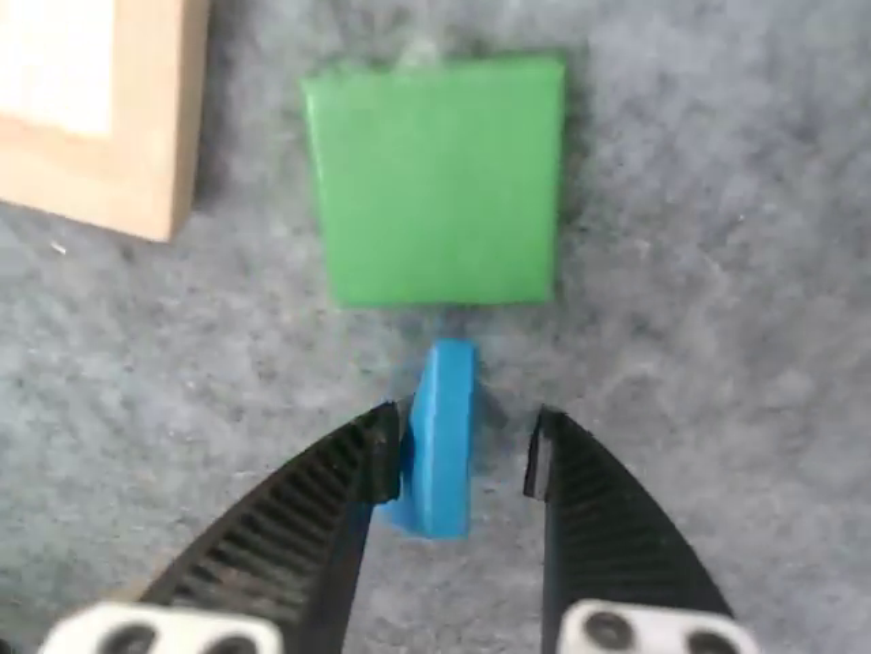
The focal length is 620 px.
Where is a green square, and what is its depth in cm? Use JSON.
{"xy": [433, 179], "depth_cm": 10.6}
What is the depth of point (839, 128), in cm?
10.3
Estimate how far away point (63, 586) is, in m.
0.18
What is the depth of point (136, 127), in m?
0.10
